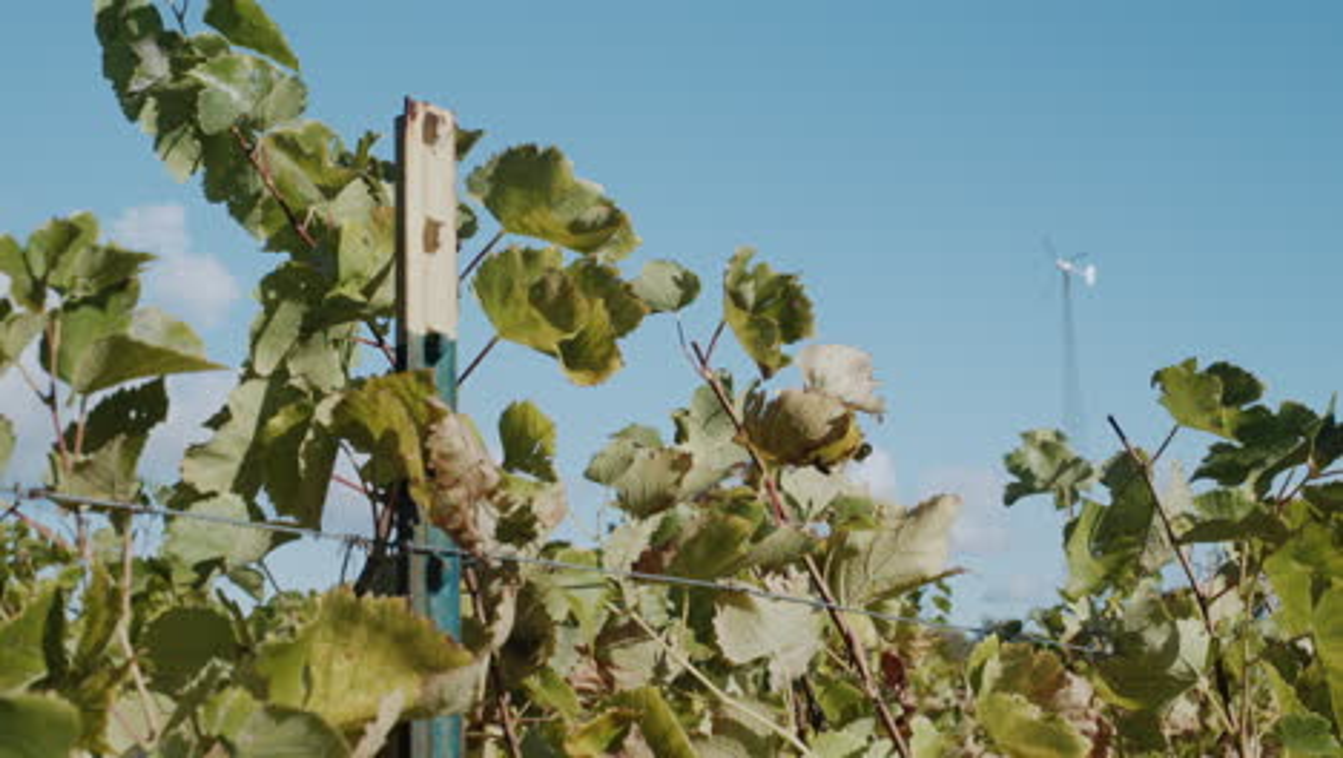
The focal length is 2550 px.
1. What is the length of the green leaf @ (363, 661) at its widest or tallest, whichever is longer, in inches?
I'd say 5.2 in.
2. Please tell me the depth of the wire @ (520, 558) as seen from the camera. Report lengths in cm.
185.4 cm, roughly.
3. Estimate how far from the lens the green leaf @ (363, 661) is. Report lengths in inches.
I'd estimate 62.7 in.
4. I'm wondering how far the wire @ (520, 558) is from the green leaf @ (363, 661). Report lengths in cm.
Close to 27.8 cm.
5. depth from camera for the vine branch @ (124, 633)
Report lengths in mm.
About 1599 mm from the camera.
